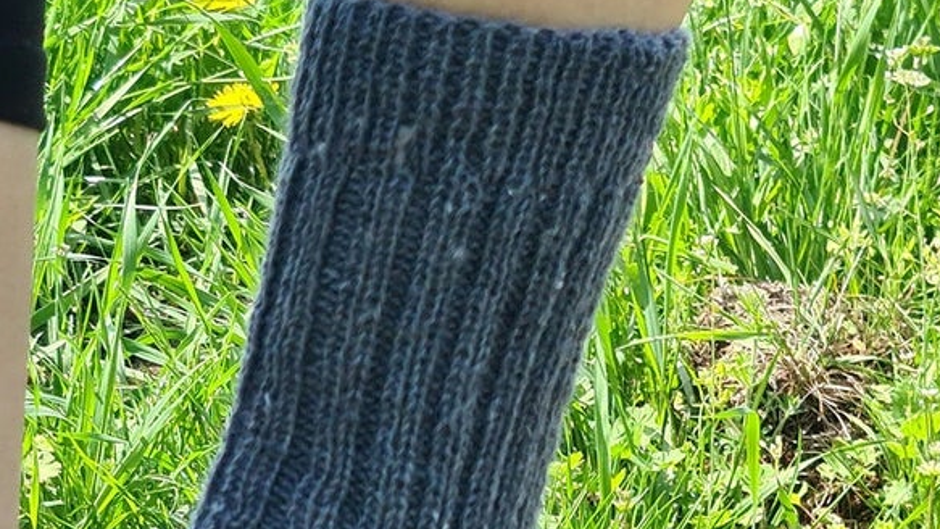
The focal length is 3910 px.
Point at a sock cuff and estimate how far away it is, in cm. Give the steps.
Position in the image: (479, 94)
Endpoints: (297, 74), (666, 112)
Size in the image = √((666 − 297)² + (112 − 74)²) = 371 px
Actual size ≈ 10.1 cm
Distance = focal length × actual size ÷ size in the image = 3910 × 10.1 ÷ 371 = 106.4 cm
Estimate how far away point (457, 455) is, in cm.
111.7
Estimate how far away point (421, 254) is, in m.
1.09
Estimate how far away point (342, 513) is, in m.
1.12
